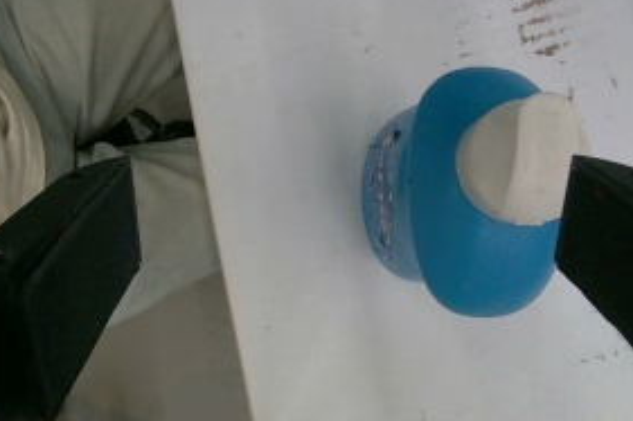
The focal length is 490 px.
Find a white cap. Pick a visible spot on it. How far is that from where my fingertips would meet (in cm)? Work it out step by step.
Where the fingertips would meet: pixel (339, 178), depth: about 11.2 cm
White cap: pixel (516, 156), depth: about 12.0 cm
Ahead = object depth - fingertip depth = 12.0 - 11.2 = 0.8 cm
Right of the fingertips: about 4.4 cm
Down from the fingertips: about -0.5 cm
Total distance = sqrt(ahead^2 + right^2 + down^2) = sqrt(0.8^2 + 4.4^2 + (-0.5)^2) = 4.5 cm
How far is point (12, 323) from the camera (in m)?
0.061
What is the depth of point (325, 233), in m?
0.319
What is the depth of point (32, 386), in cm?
6.4
